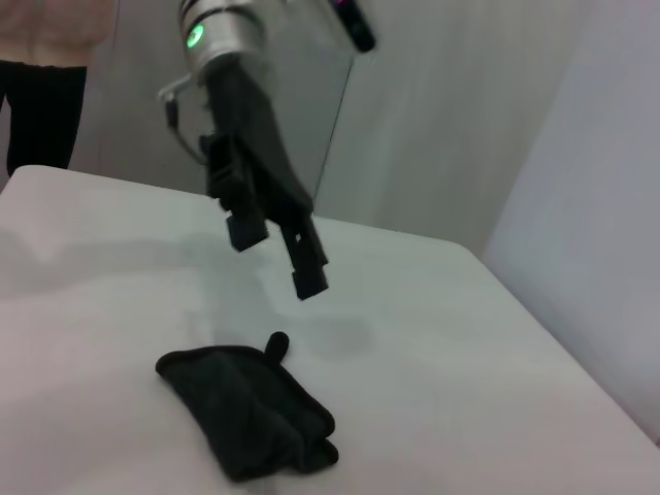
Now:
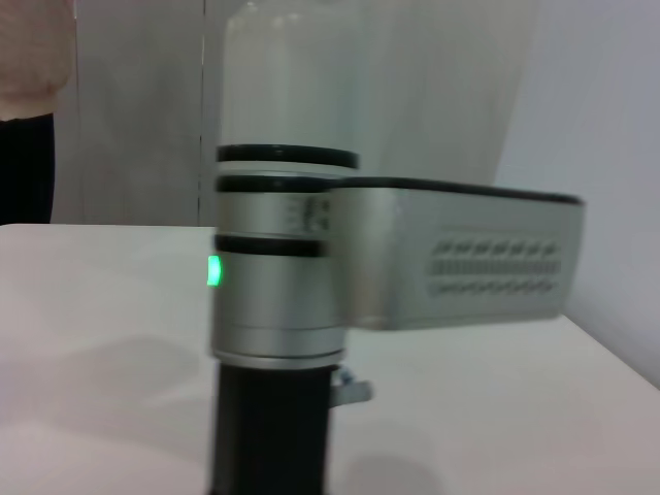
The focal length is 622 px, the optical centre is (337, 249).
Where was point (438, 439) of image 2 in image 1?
[418, 432]
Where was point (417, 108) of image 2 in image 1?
[442, 120]
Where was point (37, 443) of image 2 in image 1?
[43, 372]
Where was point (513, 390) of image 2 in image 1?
[494, 399]
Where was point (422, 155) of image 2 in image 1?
[439, 166]
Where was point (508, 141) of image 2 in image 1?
[526, 165]
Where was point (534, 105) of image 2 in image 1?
[557, 134]
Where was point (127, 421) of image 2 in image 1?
[129, 365]
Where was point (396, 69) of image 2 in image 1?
[427, 79]
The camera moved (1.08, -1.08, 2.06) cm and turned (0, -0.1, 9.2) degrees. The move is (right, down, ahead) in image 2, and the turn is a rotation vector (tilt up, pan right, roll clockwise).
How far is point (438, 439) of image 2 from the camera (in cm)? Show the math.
Match in image 1: (418, 432)
Lens distortion: small
With the camera's turn undone = (418, 432) rotated by (0, 0.1, -9.2) degrees = (447, 417)
Parallax in y = 417 - 439 = -22 px
Pixels from centre = 417 - 249 = 168 px
Depth = (focal length * move down - pixels from centre * move ahead) / parallax = (622 * (-1.08) - 168 * 2.06) / (-22) = (-671.76 - 346.08) / (-22) = -1017.84 / (-22) = 46.3 cm
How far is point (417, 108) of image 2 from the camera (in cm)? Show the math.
Match in image 1: (442, 120)
Lens distortion: small
With the camera's turn undone = (442, 120) rotated by (0, 0.1, -9.2) degrees = (421, 105)
Parallax in x = 421 - 417 = 4 px, too small to triangulate
Estimated depth: about 114.9 cm
